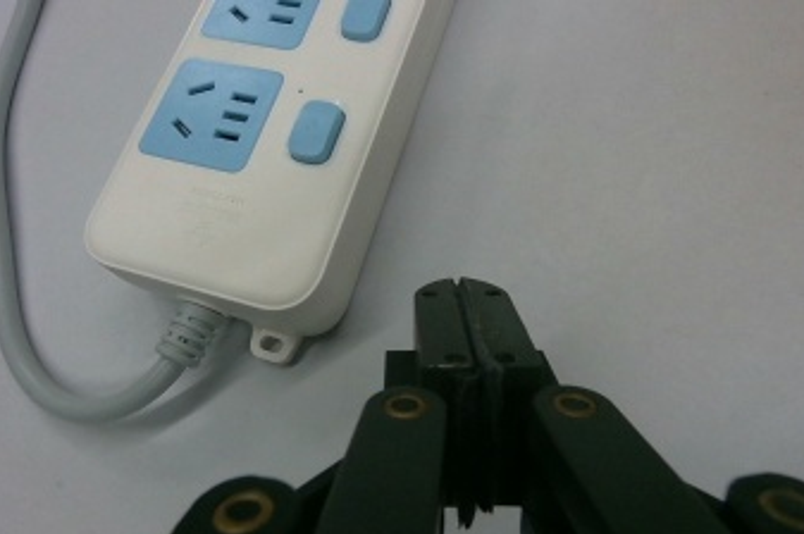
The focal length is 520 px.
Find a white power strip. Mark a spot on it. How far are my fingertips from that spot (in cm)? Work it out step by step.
Where the fingertips would meet: at (462, 315), depth ≈ 11.2 cm
White power strip: at (234, 218), depth ≈ 13.4 cm
Ahead = object depth - fingertip depth = 13.4 - 11.2 = 2.2 cm
Right of the fingertips ≈ -5.7 cm
Down from the fingertips ≈ -2.4 cm
Total distance = √(ahead² + right² + down²) = √(2.2² + (-5.7)² + (-2.4)²) = 6.6 cm
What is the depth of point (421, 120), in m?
0.17
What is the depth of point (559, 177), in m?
0.16
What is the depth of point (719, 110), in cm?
16.3
